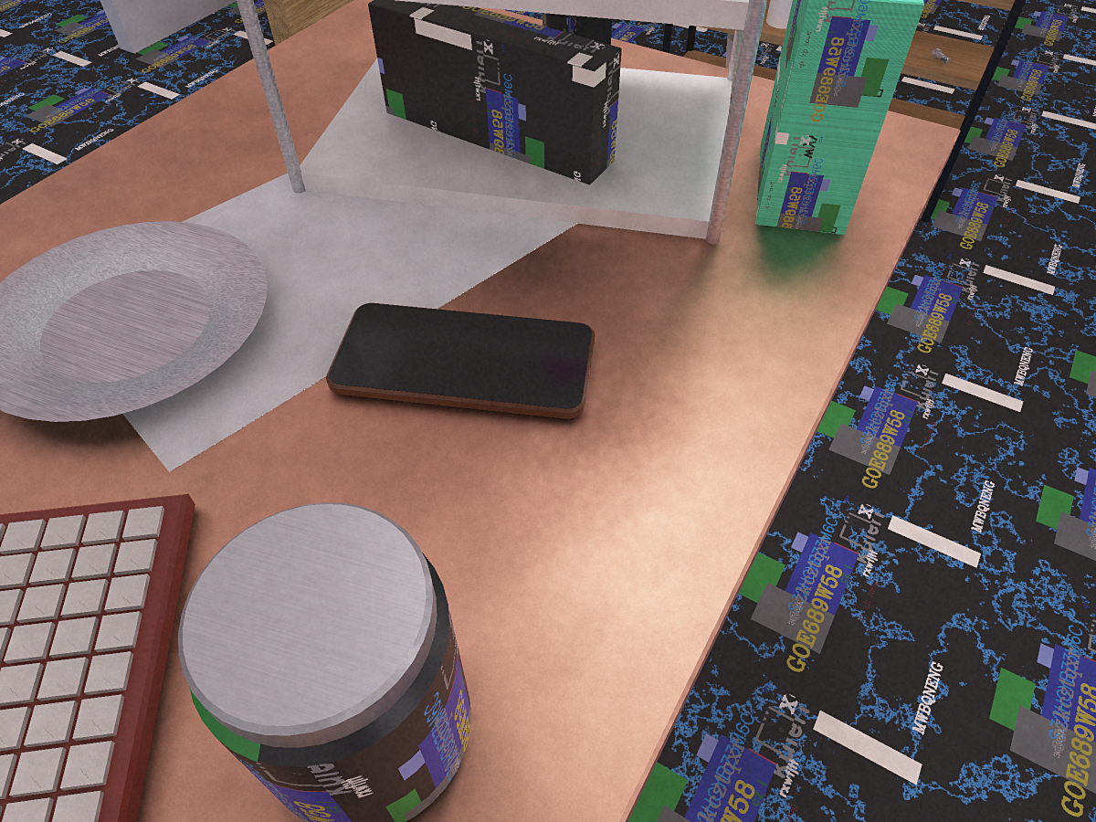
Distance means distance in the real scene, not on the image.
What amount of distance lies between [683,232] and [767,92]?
0.724 feet

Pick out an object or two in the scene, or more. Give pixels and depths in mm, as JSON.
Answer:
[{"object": "box", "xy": [500, 83], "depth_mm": 551}, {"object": "plate", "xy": [124, 319], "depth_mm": 497}]

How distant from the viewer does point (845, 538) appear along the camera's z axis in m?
1.23

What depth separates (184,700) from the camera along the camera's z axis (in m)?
0.35

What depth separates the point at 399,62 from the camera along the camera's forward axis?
1.935ft

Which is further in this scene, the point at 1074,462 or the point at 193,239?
the point at 1074,462

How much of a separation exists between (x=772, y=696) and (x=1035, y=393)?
0.79 metres

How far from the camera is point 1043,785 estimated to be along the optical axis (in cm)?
99.3

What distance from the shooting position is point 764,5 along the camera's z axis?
42.6 cm

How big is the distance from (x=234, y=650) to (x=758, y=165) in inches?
20.59

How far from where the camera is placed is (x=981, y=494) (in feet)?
4.18

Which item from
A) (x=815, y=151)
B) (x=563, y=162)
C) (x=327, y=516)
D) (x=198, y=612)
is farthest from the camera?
(x=563, y=162)

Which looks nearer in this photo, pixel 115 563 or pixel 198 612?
pixel 198 612

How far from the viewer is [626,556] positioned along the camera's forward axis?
391 millimetres

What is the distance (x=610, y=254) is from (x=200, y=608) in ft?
1.22

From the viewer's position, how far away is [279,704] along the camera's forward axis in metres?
0.23

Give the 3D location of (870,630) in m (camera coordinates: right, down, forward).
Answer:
(0.462, 0.315, 1.127)

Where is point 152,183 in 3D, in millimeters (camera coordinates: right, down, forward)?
(-302, -174, 601)
